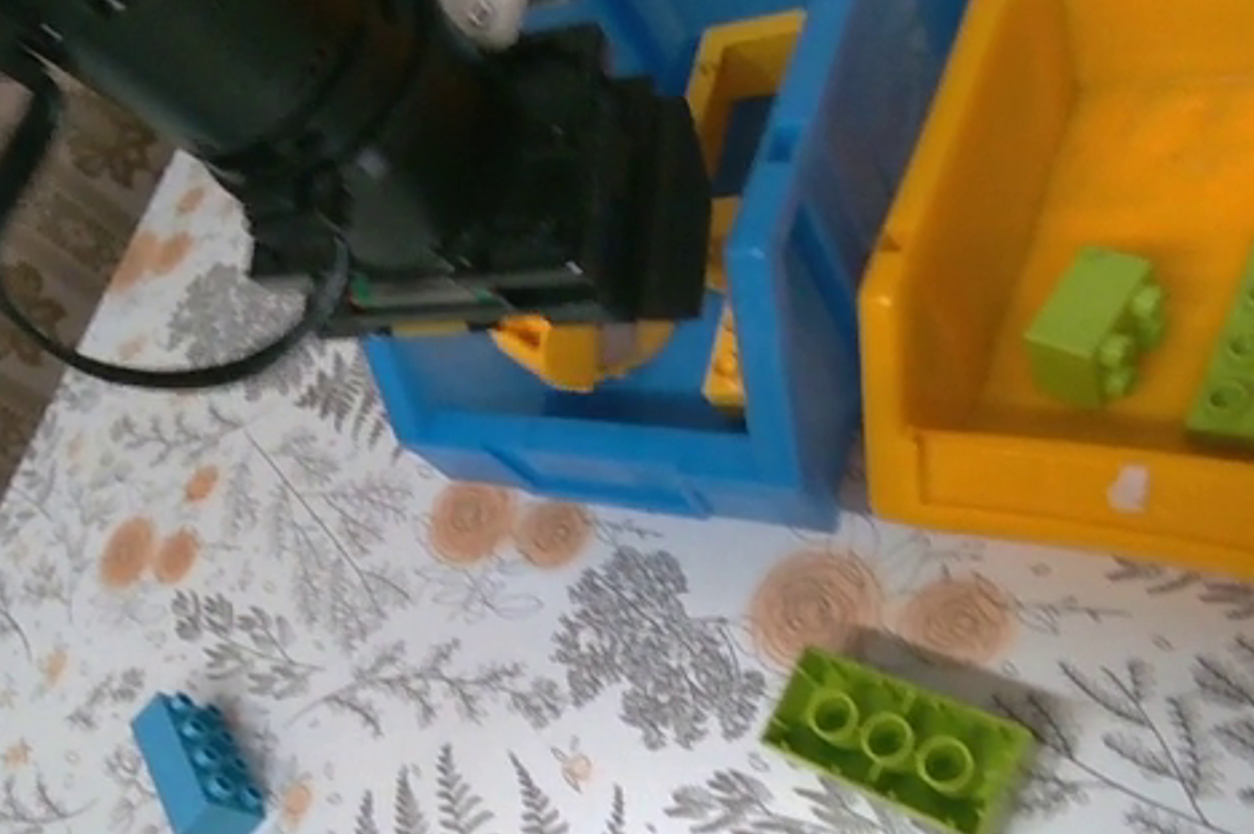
If y increases upward from the bottom of the image, is the y of the green brick @ (1097, 324) minus the y of the green lego @ (942, 760) positive or negative?
Positive
After a quarter turn clockwise of the image, which of the green brick @ (1097, 324) or the green lego @ (942, 760) lies closer to the left edge?
The green lego
